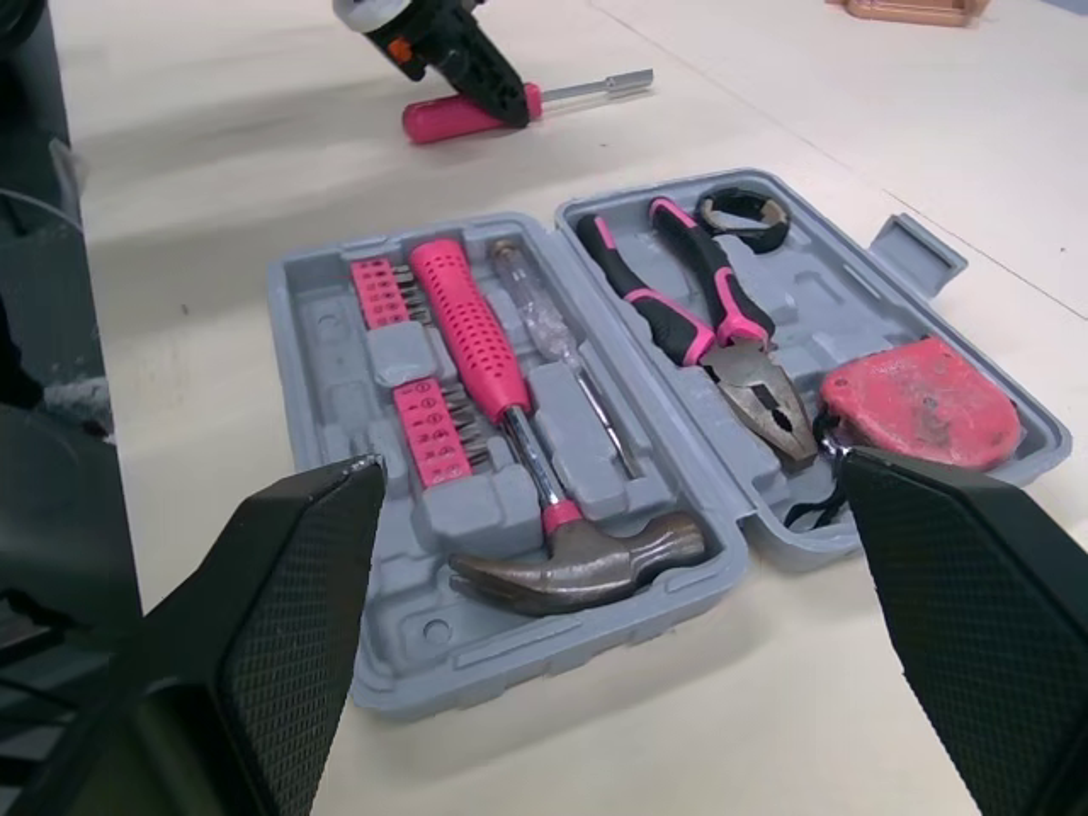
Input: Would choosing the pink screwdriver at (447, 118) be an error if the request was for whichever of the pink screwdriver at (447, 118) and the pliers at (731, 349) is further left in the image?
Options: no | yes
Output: no
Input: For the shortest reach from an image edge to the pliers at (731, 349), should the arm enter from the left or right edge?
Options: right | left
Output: right
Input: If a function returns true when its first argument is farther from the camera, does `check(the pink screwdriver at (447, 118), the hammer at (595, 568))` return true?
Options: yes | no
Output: yes
